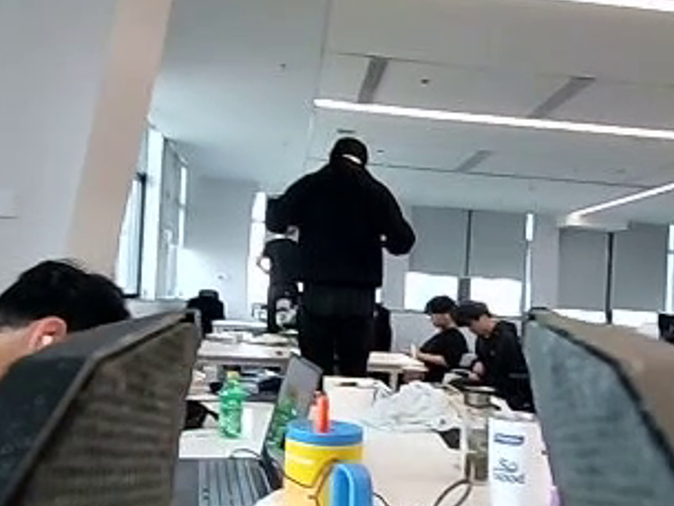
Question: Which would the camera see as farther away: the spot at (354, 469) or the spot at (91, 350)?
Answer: spot at (354, 469)

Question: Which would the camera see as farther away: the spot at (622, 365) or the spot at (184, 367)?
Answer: spot at (184, 367)

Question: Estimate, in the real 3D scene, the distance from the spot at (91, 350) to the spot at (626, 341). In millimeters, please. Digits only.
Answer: 60

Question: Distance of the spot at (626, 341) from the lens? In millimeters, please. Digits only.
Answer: 75

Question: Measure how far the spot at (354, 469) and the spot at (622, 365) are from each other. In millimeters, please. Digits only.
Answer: 603

